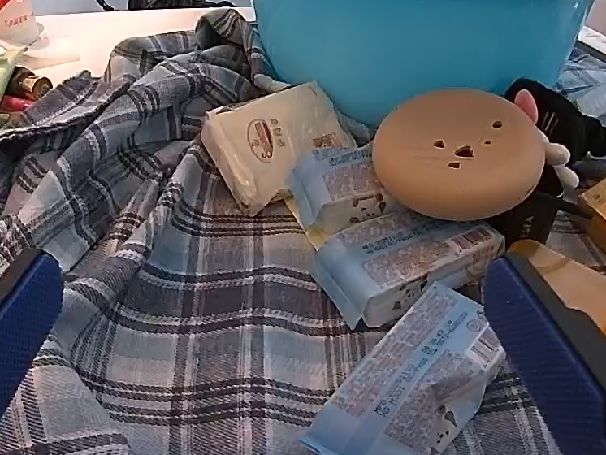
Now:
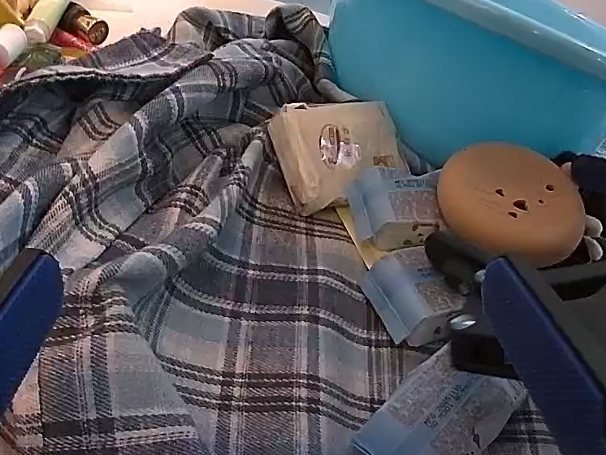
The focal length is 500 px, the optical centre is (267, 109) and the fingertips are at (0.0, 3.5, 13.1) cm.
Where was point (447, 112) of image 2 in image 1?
[383, 74]
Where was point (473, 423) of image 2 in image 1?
[437, 402]
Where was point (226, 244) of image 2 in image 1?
[170, 263]
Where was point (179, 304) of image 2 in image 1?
[126, 330]
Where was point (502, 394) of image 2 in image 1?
[466, 365]
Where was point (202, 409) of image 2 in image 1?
[154, 426]
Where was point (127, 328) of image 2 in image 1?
[52, 361]
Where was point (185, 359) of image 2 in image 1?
[136, 381]
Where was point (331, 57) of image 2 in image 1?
[263, 50]
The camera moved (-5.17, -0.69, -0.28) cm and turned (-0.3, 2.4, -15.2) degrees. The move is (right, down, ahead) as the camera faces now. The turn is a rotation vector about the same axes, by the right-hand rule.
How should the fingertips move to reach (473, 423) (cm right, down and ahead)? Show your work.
Same point in image 1: (437, 402)
Lens distortion: too large to triangulate
Estimated depth ≈ 14.4 cm
Right of the camera ≈ 7.5 cm
Down from the camera ≈ 11.4 cm
Offset = (right, down, depth) - fingertips = (7.5, 11.4, 14.4) - (0.0, 3.5, 13.1) = (7.5, 7.9, 1.3) cm
Would closing now pinch that exact spot? no
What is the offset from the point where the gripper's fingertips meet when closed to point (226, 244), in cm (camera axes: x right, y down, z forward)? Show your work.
Same point in image 1: (170, 263)
Lens distortion: small
With the camera's turn undone = (170, 263) rotated by (0.3, -2.4, 15.2) degrees = (111, 228)
Parallax in x = 111 - 226 = -115 px
Pixels from centre = 111 - 267 = -156 px
Depth = (focal length * move right - pixels from centre * move ahead) / parallax = (500 * (-5.17) - (-156) * (-0.28)) / (-115) = (-2585 - 43.68) / (-115) = -2628.68 / (-115) = 22.9 cm
Right of the camera ≈ -1.9 cm
Down from the camera ≈ 6.4 cm
Offset = (right, down, depth) - fingertips = (-1.9, 6.4, 22.9) - (0.0, 3.5, 13.1) = (-1.9, 2.9, 9.8) cm
Would closing now pinch that exact spot? no
